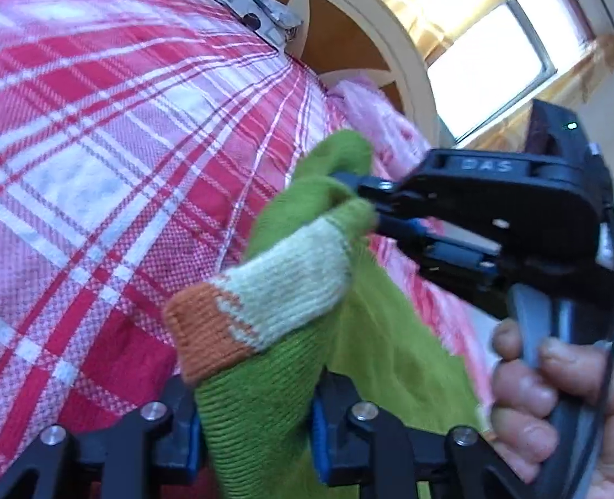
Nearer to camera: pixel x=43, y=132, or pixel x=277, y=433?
pixel x=277, y=433
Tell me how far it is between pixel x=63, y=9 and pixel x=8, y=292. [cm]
29.7 centimetres
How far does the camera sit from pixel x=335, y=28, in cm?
139.2 centimetres
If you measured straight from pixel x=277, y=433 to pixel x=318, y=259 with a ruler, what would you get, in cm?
4.8 centimetres
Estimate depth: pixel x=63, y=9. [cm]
19.5 centimetres
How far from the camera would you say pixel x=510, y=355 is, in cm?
12.0 centimetres
